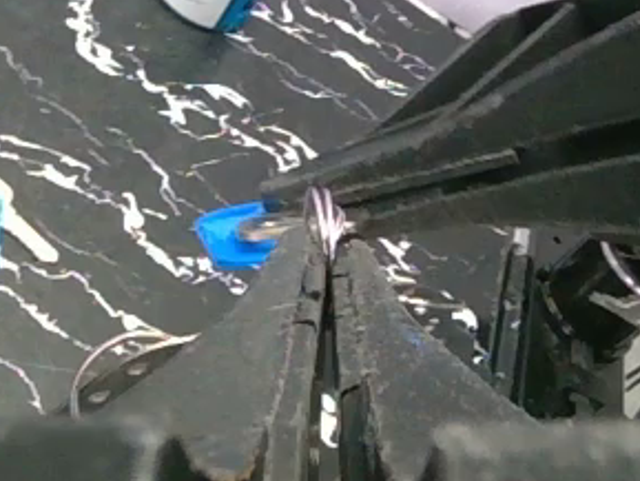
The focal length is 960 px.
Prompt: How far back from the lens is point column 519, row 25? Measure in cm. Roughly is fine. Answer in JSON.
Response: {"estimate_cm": 22}

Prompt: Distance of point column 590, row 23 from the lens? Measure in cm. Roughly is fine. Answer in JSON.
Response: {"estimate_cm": 20}

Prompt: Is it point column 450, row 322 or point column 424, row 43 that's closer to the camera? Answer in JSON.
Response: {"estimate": "point column 450, row 322"}

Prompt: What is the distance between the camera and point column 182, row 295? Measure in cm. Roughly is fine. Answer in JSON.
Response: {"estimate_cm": 44}

